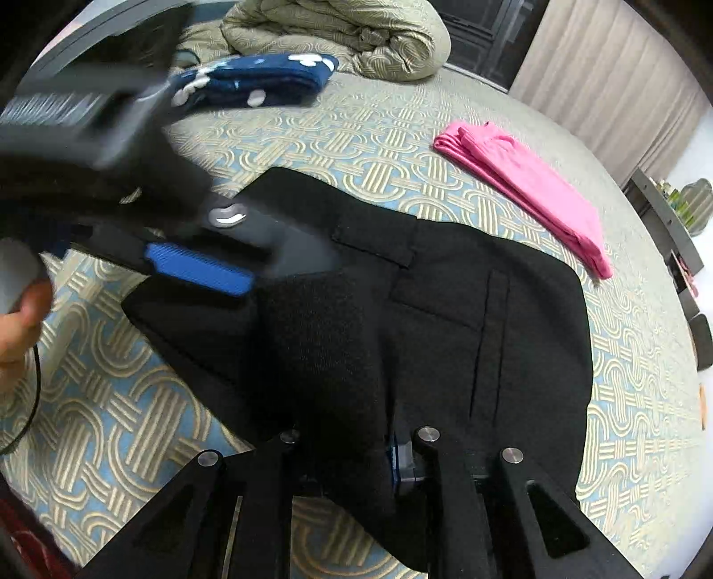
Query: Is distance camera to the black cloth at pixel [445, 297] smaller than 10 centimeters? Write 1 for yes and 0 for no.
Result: 0
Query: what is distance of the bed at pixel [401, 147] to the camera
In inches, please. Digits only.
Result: 12.5
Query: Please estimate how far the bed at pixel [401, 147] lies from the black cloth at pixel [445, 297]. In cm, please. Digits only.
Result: 24.2
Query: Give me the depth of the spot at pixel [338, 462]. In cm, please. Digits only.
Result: 7.8
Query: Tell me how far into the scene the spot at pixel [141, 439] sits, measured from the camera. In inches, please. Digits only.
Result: 4.8
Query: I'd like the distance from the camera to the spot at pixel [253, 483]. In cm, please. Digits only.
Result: 6.1
